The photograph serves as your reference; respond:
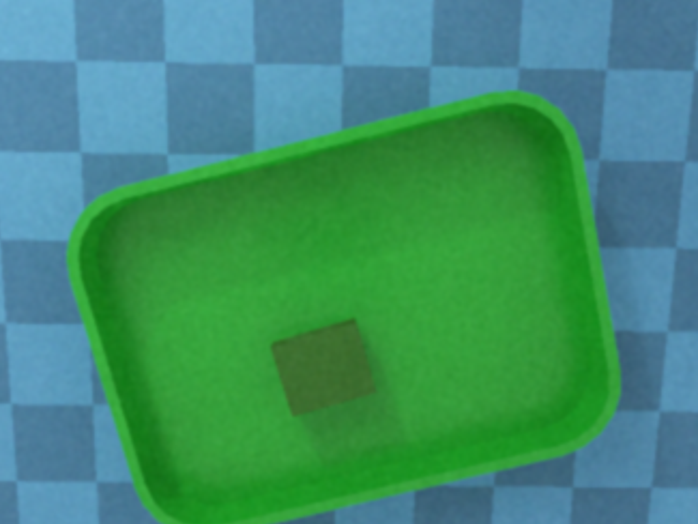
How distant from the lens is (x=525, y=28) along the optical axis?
0.420 metres

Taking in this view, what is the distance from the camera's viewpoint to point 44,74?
41.2 cm

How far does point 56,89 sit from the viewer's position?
41.2cm

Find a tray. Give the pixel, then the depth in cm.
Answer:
[372, 245], 42.1 cm

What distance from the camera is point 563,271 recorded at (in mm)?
426

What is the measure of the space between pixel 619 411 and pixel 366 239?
0.575ft

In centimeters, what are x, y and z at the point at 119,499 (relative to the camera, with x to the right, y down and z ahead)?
(-13.4, 13.8, 42.8)

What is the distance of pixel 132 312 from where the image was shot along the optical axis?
41.8cm

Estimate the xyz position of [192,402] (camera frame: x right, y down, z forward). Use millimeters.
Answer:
(-89, 80, 423)

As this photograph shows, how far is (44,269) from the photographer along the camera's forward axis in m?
0.418

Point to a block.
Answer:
(323, 368)

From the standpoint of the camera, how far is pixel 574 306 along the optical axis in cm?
42.7

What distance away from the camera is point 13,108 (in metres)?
0.412
